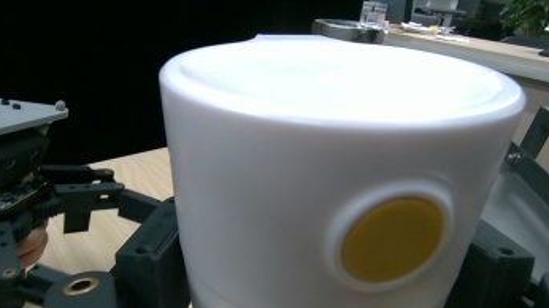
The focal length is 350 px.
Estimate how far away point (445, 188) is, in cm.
5.0
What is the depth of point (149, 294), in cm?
6.9
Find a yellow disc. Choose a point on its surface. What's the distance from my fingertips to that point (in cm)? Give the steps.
Where the fingertips would meet: pixel (302, 210), depth ≈ 11.2 cm
Yellow disc: pixel (394, 235), depth ≈ 5.3 cm
Forward = object depth − fingertip depth = 5.3 − 11.2 = -5.9 cm
Right of the fingertips ≈ 1.0 cm
Down from the fingertips ≈ 0.0 cm
Total distance = √(forward² + right² + down²) = √((-5.9)² + 1.0² + 0.0²) = 6.0 cm
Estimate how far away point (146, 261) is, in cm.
6.8
